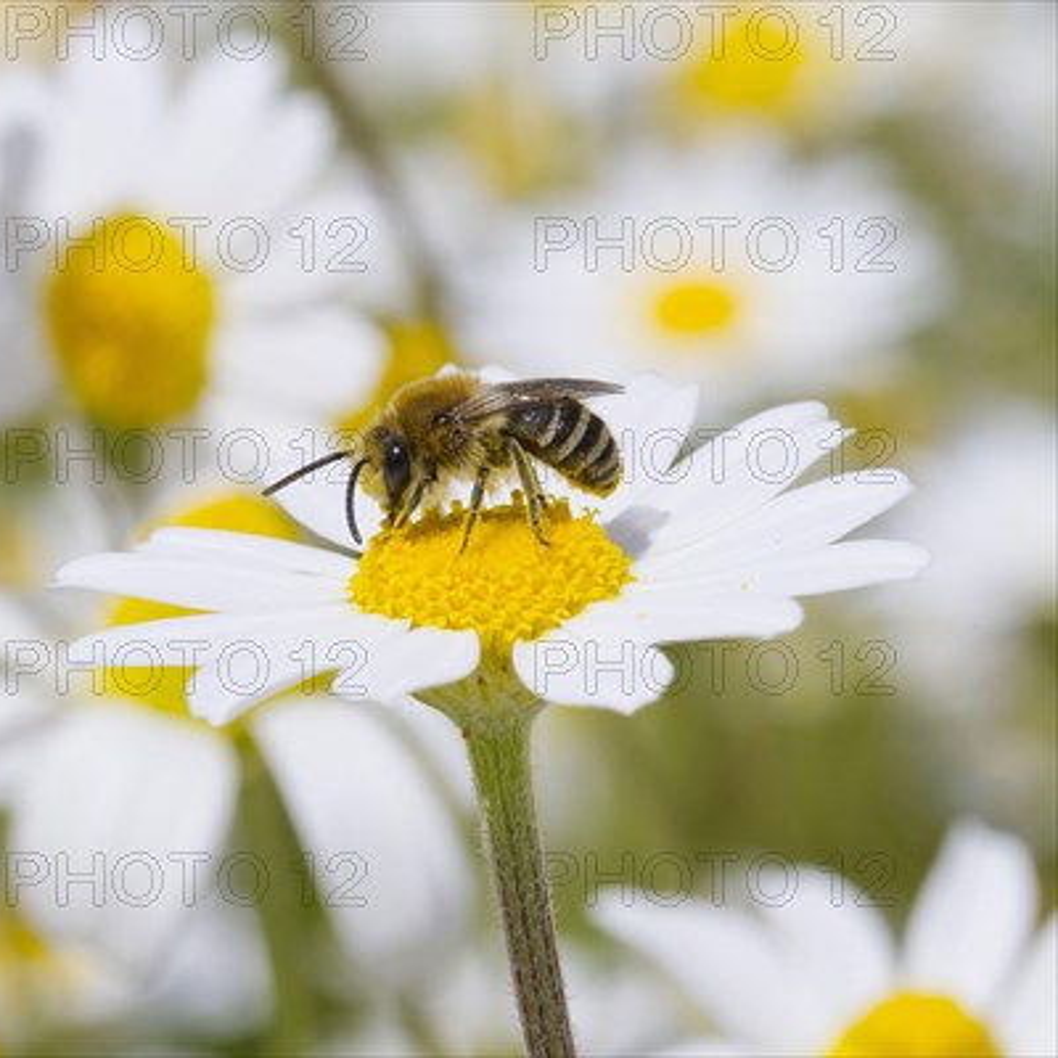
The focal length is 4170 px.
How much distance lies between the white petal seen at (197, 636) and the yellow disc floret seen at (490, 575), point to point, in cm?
A straight line from the white petal seen at (197, 636) to the yellow disc floret seen at (490, 575) would be 1 centimetre long.

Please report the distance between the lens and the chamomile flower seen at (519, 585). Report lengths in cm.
The estimated depth of the chamomile flower seen at (519, 585) from the camera is 15 centimetres.

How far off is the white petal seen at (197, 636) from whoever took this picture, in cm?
The camera sees the white petal seen at (197, 636) at a depth of 15 centimetres.

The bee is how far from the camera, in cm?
The depth of the bee is 16 centimetres.

